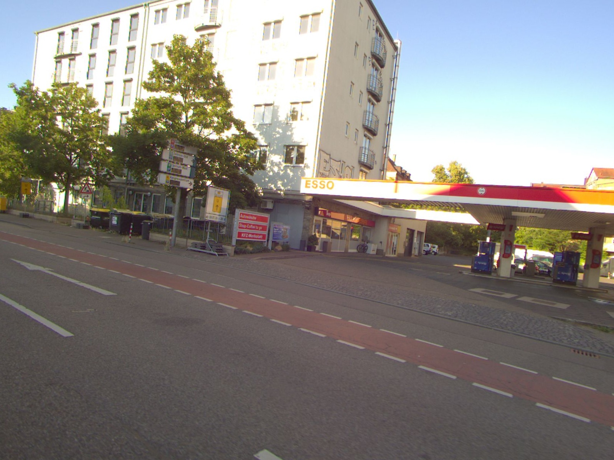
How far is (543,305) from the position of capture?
13.3 meters

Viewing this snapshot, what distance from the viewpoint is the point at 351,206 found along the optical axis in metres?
27.2

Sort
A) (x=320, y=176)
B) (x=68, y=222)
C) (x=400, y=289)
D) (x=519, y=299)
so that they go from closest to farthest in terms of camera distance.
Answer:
(x=400, y=289)
(x=519, y=299)
(x=320, y=176)
(x=68, y=222)

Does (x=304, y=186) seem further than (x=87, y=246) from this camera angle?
Yes

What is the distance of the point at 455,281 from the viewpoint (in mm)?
18199

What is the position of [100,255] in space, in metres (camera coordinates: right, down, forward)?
(-7.20, 0.87, 13.37)

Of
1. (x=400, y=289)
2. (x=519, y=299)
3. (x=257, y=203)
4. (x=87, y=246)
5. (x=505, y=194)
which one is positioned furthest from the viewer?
(x=257, y=203)

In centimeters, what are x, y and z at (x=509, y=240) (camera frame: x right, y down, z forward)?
(1237, 62, 2283)

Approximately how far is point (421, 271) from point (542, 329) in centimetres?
1237

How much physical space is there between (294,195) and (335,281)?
1195 centimetres

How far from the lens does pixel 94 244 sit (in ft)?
57.4

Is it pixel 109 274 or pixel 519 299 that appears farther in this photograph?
pixel 519 299

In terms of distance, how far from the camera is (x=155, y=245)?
19.8 meters

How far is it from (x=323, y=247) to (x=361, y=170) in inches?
314

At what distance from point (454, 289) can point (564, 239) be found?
7673cm

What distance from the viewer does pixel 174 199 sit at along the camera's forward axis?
25.1 m

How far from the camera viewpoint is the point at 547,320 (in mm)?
10023

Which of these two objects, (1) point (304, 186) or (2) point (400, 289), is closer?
(2) point (400, 289)

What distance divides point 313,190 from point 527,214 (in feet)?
38.9

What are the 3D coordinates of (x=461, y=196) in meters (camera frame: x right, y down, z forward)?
(7.48, -1.57, 18.22)

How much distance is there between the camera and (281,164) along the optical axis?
25.4 m

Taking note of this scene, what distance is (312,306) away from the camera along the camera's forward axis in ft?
28.6

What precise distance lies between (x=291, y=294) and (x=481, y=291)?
30.4ft
